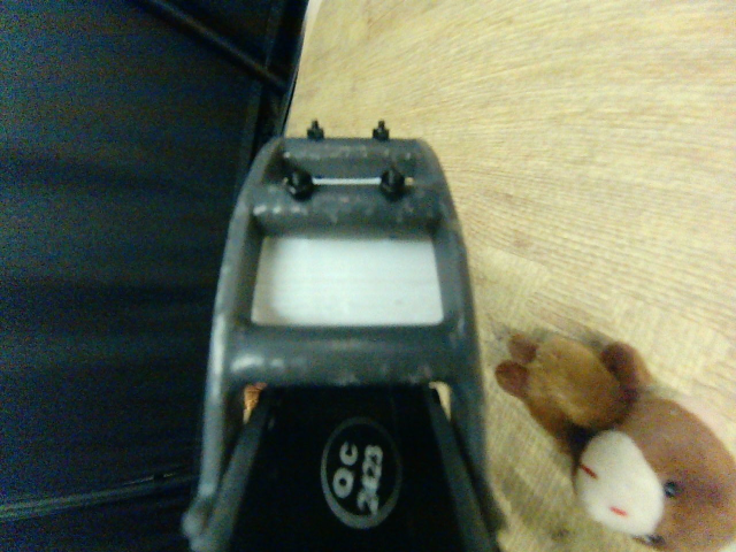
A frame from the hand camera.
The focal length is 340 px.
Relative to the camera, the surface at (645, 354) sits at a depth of 0.116 m.
